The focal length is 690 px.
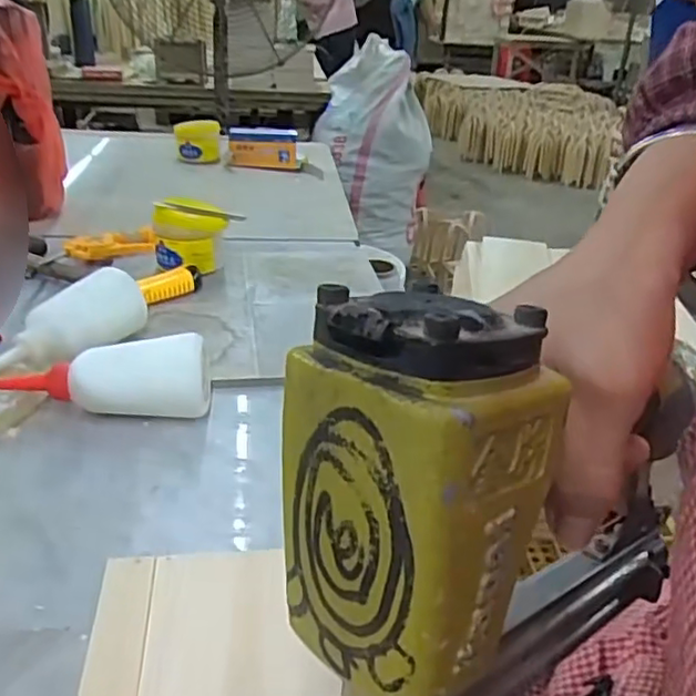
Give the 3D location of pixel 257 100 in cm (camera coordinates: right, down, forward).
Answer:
(-26.7, -73.1, 202.8)

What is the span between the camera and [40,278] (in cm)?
72.3

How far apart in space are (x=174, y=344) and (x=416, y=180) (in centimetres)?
170.5

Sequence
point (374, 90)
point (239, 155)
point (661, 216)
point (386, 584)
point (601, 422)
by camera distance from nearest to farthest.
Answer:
1. point (386, 584)
2. point (601, 422)
3. point (661, 216)
4. point (239, 155)
5. point (374, 90)

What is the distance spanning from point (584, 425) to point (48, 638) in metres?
0.294

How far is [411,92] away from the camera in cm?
202.2

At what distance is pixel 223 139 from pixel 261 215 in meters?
0.150

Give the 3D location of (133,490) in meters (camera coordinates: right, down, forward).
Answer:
(-0.146, 0.097, 0.467)

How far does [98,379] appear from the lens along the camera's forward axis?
1.691ft

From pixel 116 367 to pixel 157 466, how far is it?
0.084m

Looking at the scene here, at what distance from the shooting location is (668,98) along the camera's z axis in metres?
0.289

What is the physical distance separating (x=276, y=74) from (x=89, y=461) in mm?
1690

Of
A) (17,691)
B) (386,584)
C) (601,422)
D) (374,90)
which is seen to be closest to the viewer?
(386,584)

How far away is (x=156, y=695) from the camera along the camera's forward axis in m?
0.257

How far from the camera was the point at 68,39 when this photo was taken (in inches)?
90.50

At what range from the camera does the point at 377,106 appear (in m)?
2.014

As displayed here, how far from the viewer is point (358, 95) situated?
2.038 m

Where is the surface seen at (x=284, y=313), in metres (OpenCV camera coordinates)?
(-0.066, -0.036, 0.708)

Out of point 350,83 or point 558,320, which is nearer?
point 558,320

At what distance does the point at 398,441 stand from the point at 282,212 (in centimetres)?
109.9

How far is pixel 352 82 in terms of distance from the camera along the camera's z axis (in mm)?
2050

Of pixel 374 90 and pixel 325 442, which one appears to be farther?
pixel 374 90

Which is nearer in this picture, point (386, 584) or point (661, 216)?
point (386, 584)
